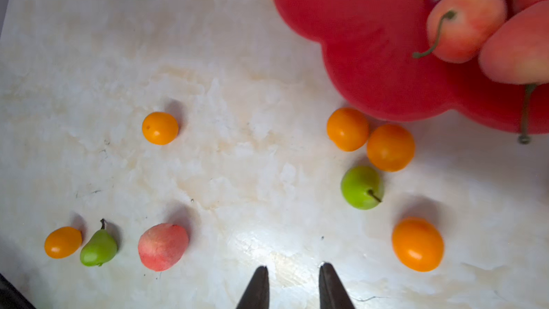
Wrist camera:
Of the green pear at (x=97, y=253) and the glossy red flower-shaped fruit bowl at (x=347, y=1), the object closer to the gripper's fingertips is the glossy red flower-shaped fruit bowl.
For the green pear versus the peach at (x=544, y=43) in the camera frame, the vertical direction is down.
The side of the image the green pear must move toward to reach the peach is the right.
